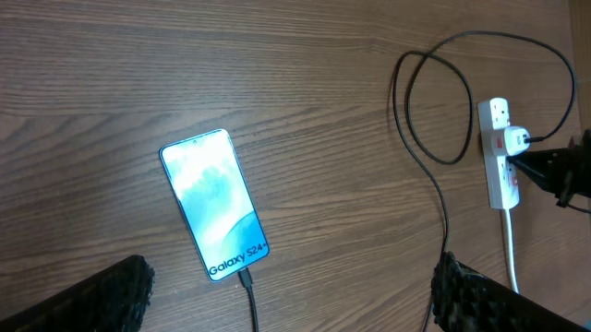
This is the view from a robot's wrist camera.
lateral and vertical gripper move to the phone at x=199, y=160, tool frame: 104 millimeters left and 64 millimeters down
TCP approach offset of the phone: 223 millimeters
